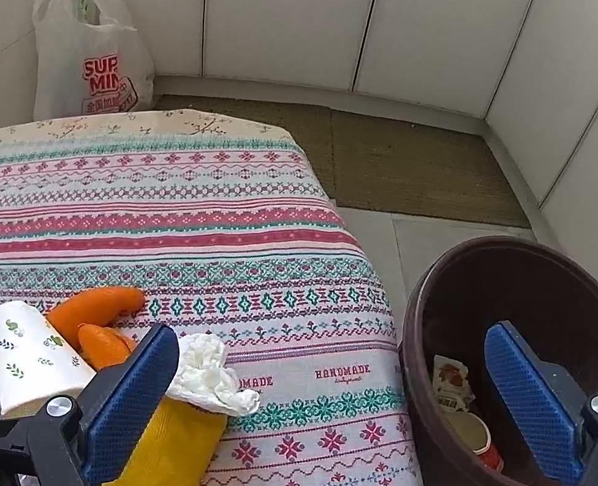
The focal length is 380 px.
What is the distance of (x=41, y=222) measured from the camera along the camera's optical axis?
325 millimetres

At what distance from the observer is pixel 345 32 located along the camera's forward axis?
0.830 meters

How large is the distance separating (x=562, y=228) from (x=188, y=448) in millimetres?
765

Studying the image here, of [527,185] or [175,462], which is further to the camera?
[527,185]

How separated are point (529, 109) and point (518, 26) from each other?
246 mm

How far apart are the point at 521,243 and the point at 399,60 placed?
0.721 meters

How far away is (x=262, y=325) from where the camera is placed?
28.5cm

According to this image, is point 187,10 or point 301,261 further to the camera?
point 187,10

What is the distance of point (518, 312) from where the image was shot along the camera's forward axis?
39.0 centimetres

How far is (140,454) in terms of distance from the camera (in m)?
0.181

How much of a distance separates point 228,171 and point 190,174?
0.139 ft

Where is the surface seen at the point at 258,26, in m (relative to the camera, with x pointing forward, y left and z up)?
(0.825, 0.110, 0.533)

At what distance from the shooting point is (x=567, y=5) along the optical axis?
0.559 metres

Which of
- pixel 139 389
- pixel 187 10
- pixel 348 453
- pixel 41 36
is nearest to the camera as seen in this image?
pixel 139 389

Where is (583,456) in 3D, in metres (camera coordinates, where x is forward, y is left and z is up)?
(0.051, -0.056, -0.045)

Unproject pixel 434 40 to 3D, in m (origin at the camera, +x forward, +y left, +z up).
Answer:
(0.824, -0.340, 0.517)

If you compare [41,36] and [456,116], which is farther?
[456,116]

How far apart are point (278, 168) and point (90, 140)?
9.80 inches

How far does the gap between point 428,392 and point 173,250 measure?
0.238 m

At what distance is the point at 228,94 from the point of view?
989 millimetres

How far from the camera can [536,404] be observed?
0.072m

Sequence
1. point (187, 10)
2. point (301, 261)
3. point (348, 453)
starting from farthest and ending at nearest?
point (187, 10), point (301, 261), point (348, 453)

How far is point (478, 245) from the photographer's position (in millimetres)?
333
